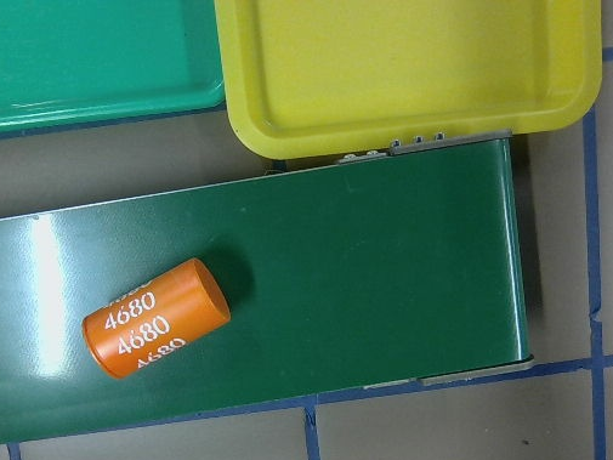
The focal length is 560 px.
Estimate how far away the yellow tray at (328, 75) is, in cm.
39.4
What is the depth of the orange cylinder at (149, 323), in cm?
35.6
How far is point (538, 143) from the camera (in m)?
0.433
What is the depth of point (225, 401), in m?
0.389
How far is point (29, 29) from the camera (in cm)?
41.1
